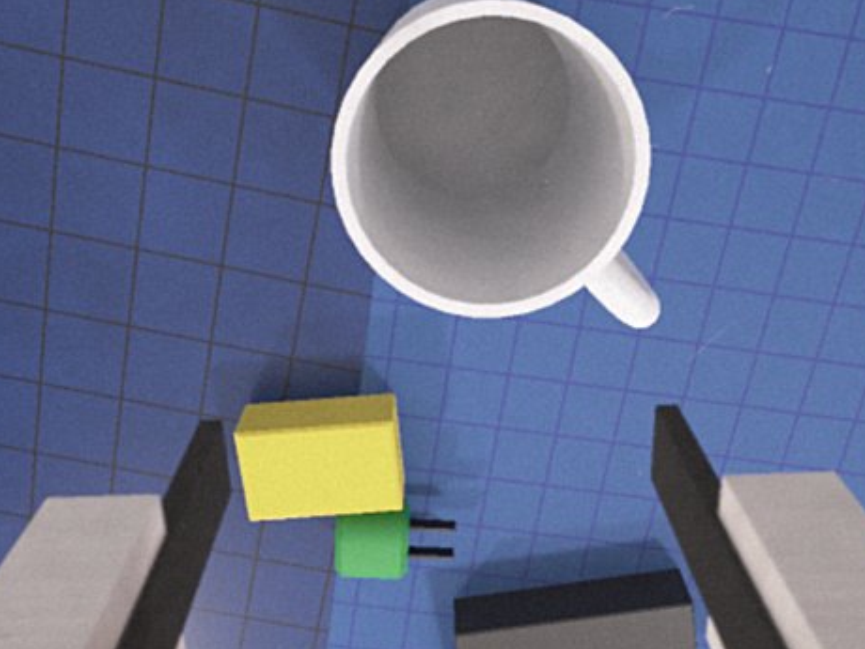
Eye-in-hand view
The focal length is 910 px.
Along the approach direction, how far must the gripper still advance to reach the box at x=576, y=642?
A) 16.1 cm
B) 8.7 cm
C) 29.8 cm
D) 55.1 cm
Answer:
A
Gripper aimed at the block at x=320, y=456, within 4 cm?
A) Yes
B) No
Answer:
B
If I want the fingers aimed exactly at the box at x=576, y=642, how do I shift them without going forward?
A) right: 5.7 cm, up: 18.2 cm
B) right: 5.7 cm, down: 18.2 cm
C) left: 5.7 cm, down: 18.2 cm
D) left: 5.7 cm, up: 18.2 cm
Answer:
B
